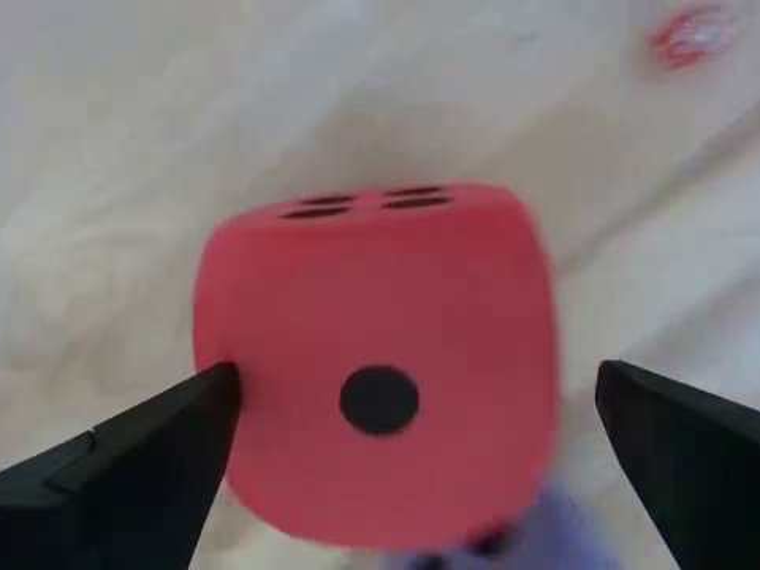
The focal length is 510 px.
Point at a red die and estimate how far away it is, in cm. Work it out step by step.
Location: (377, 388)
Opposite edges: (243, 383), (554, 356)
Apparent span = sqrt((554 - 243)^2 + (383 - 356)^2) = 312 px
Physical span ≈ 6.2 cm
Distance = focal length * physical span / apparent span = 510 * 6.2 / 312 = 10.1 cm
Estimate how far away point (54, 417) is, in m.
0.197
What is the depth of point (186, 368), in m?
0.192
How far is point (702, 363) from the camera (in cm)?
19.8
